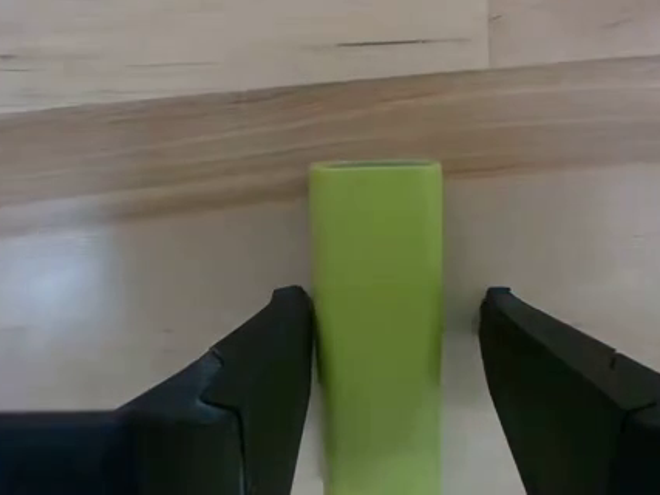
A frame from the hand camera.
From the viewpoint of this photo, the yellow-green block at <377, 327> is 9.2 centimeters away.
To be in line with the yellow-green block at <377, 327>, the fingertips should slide 0.5 centimeters left.
